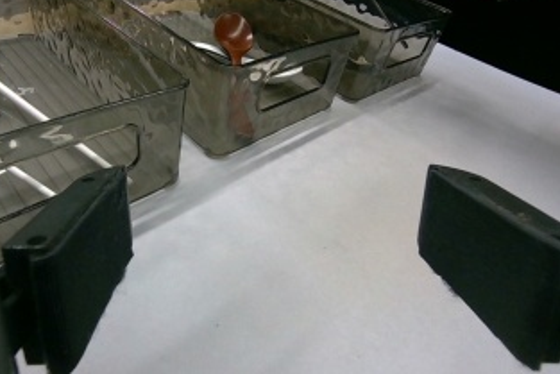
Not the length, the width: how wide is the brown wooden spoon? I need it in mm. A rough figure will do.
37 mm
